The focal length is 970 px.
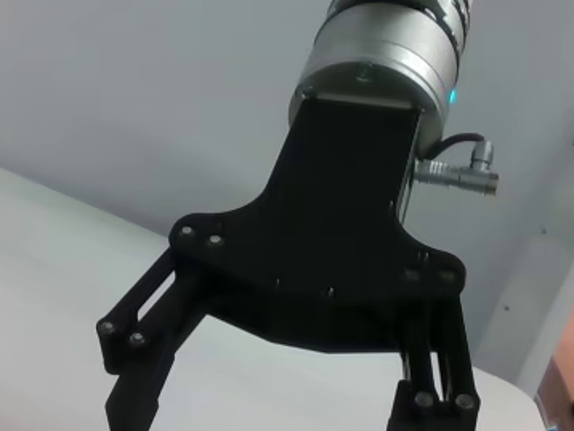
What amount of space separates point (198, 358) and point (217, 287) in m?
0.299

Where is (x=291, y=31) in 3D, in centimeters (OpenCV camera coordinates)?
(0.4, -15.5, 81.7)

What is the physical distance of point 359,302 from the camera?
314 millimetres

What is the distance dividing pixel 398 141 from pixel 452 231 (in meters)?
0.630

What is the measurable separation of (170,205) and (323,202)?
53.5cm

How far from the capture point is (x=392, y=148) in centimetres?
35.7

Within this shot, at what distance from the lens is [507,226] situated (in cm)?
104.6

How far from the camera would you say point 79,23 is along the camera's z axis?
2.713 ft

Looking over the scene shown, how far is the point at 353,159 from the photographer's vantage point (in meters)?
0.354

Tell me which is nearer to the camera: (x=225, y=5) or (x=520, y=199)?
(x=225, y=5)

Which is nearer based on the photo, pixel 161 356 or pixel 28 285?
pixel 161 356

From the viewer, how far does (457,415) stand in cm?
30.7

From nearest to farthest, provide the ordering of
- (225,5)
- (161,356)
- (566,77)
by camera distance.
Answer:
(161,356)
(225,5)
(566,77)

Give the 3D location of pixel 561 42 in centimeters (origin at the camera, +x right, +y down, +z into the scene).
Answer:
(26.3, -16.8, 97.1)

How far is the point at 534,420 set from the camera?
0.751 meters

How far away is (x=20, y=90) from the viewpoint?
845 mm

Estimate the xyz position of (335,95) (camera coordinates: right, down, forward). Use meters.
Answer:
(0.019, -0.047, 0.381)

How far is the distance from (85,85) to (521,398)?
1.443 ft

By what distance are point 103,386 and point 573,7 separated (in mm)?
632

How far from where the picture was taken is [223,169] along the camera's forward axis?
0.851m

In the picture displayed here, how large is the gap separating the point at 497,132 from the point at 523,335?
91.1cm

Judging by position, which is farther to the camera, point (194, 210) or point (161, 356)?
point (194, 210)

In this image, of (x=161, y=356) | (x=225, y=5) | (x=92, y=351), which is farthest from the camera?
(x=225, y=5)
